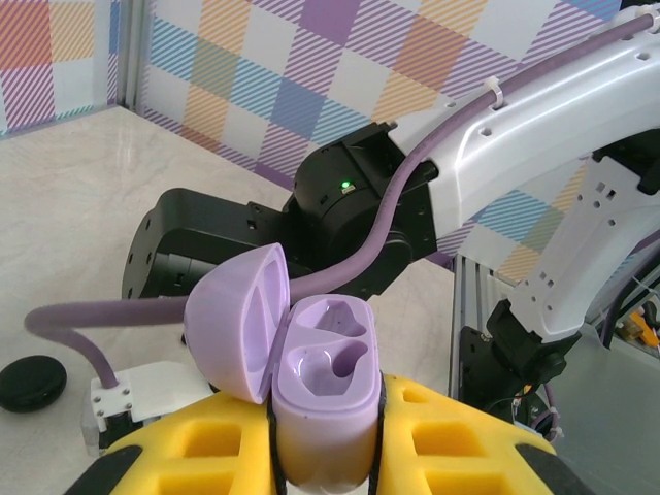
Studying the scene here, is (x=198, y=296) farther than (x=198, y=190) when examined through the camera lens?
No

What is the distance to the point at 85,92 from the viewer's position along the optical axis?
72.9cm

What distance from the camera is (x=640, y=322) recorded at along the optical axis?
801 mm

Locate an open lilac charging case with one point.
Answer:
(322, 397)

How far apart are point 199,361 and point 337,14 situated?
0.713 meters

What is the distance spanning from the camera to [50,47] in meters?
0.624

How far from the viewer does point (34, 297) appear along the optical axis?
1.337ft

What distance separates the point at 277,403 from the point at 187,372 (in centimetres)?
21.7

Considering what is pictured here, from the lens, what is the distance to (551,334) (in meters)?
0.418

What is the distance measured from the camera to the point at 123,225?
0.531 metres

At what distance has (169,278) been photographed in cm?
19.9

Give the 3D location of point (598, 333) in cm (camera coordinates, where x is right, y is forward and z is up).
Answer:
(51.5, 75.2, -15.9)

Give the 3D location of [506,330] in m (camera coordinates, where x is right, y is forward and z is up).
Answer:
(0.210, 0.464, -0.094)

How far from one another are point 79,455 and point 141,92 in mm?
722

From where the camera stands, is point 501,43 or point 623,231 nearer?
point 623,231

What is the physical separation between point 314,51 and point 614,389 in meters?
0.741

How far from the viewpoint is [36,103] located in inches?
25.38

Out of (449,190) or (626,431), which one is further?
(626,431)
